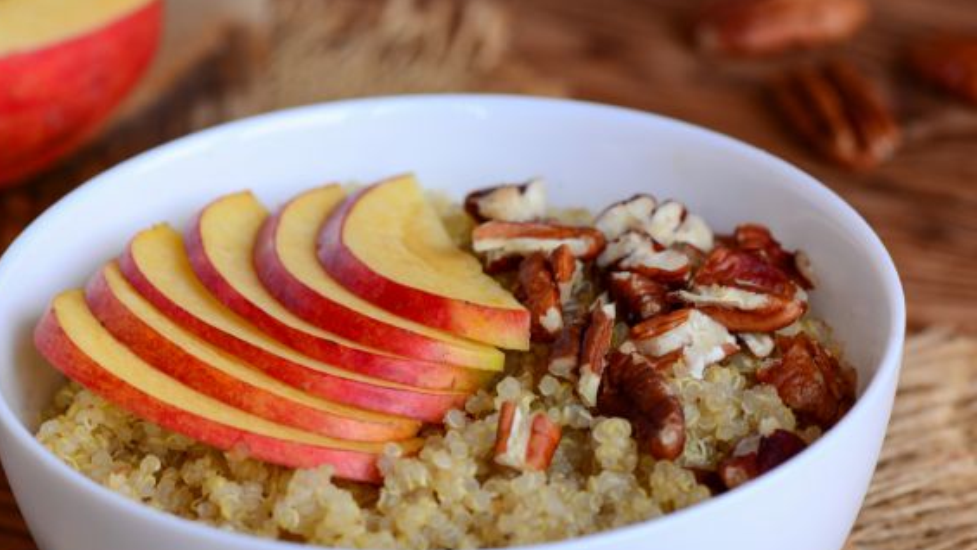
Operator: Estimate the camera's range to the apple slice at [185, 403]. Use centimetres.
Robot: 31.8
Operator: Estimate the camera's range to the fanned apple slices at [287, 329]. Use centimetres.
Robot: 33.0
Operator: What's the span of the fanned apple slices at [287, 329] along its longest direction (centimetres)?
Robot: 7.2
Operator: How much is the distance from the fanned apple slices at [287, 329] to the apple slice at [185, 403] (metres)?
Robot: 0.021
